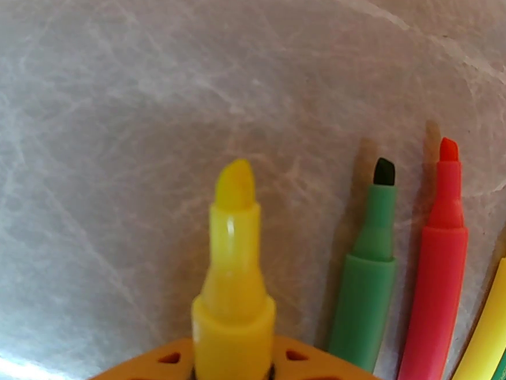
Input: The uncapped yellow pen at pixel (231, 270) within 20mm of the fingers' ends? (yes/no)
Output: No.
